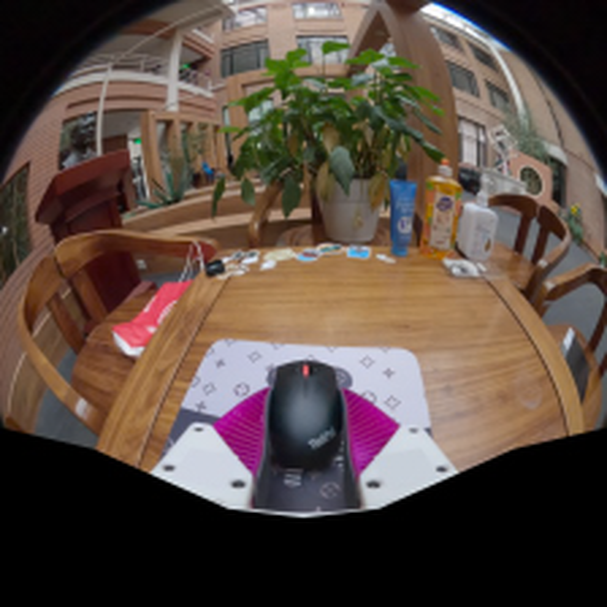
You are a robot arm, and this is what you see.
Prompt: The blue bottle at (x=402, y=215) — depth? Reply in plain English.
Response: Depth: 16.8 inches.

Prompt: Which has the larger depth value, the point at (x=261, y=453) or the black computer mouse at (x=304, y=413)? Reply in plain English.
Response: The black computer mouse at (x=304, y=413) is the farther one.

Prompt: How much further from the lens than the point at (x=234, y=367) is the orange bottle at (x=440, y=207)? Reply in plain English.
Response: Looks like 5.2 inches.

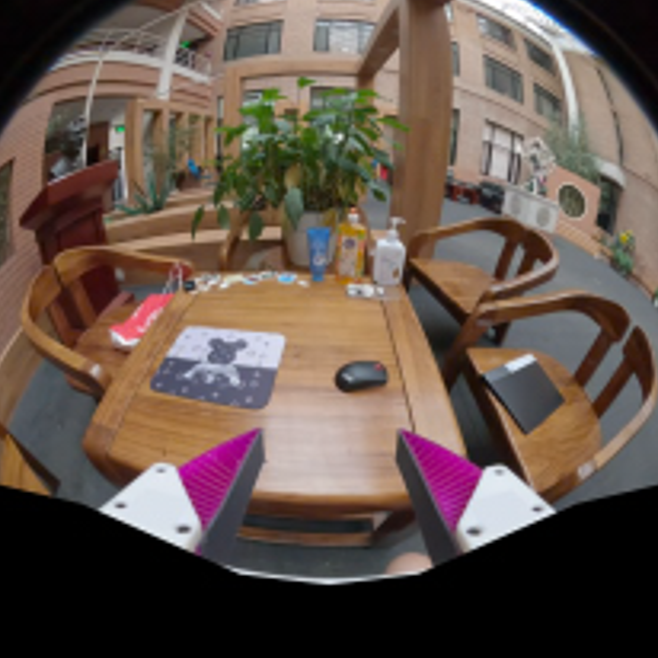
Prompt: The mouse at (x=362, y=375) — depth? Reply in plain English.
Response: Depth: 19.2 inches.

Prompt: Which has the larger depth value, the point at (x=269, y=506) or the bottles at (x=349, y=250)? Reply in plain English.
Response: The bottles at (x=349, y=250) is the farther one.

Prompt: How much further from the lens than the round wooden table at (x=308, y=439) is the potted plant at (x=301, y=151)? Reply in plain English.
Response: Looks like 24.8 inches.

